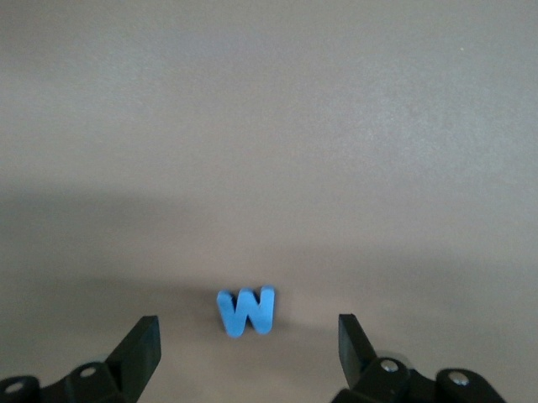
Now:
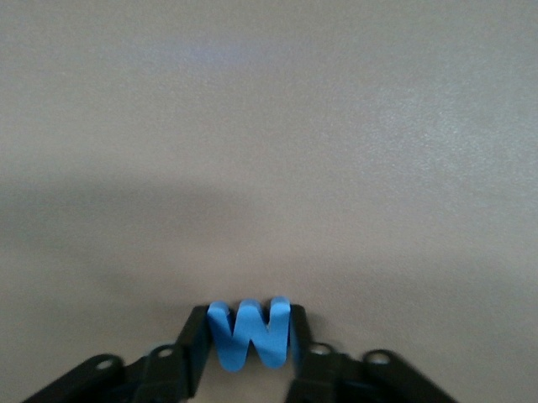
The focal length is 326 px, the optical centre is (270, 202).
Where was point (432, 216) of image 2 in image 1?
[363, 221]
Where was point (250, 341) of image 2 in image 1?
[247, 316]
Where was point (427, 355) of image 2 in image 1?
[367, 314]
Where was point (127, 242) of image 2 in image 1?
[154, 255]
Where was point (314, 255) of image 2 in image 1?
[286, 254]
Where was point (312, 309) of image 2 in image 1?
[287, 290]
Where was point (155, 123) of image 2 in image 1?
[168, 172]
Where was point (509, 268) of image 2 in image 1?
[416, 251]
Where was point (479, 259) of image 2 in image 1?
[396, 247]
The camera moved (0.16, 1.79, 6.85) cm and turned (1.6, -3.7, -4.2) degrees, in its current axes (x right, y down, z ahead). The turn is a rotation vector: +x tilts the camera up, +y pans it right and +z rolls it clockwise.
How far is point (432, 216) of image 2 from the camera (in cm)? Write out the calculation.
Match in image 1: (363, 221)
Lens distortion: small
With the camera's turn undone = (363, 221) rotated by (-1.6, 3.7, 4.2) degrees = (384, 238)
Disparity in x = 384 - 432 = -48 px
Pixels from centre = 384 - 270 = 114 px
Depth = (focal length * move right - pixels from centre * move ahead) / disparity = (326 * 0.16 - 114 * 6.85) / (-48) = (52.16 - 780.9) / (-48) = -728.74 / (-48) = 15.2 cm
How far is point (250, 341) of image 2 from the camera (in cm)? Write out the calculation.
Match in image 1: (247, 316)
Lens distortion: small
With the camera's turn undone = (247, 316) rotated by (-1.6, 3.7, 4.2) degrees = (259, 325)
Disparity in y = 325 - 341 = -16 px
Pixels from centre = 325 - 202 = 123 px
Depth = (focal length * move down - pixels from centre * move ahead) / disparity = (326 * 1.79 - 123 * 6.85) / (-16) = (583.54 - 842.55) / (-16) = -259.01 / (-16) = 16.2 cm
